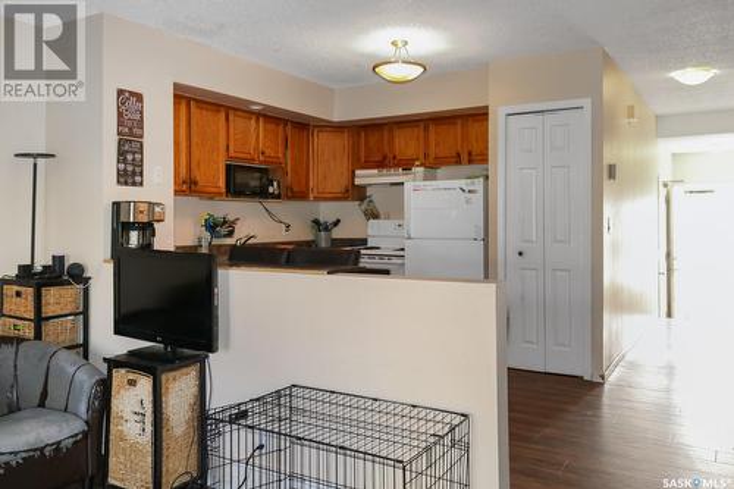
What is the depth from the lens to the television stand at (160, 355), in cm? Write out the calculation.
Edges: (129, 350), (195, 359)
Real size across the view ≈ 31.6 cm
Size in pixels = √((195 - 129)² + (359 - 350)²) = 67 px
Focal length ≈ 580 px
Depth = focal length · real size / size in pixels = 580 · 31.6 / 67 = 273.6 cm
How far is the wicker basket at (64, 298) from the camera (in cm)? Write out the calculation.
Edges: (41, 300), (82, 300)
Real size across the view ≈ 24.4 cm
Size in pixels = 82 - 41 = 41 px
Depth = focal length · real size / size in pixels = 580 · 24.4 / 41 = 345.2 cm
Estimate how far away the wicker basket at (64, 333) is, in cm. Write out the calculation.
Edges: (41, 331), (82, 331)
Real size across the view ≈ 23.9 cm
Size in pixels = 82 - 41 = 41 px
Depth = focal length · real size / size in pixels = 580 · 23.9 / 41 = 338.1 cm
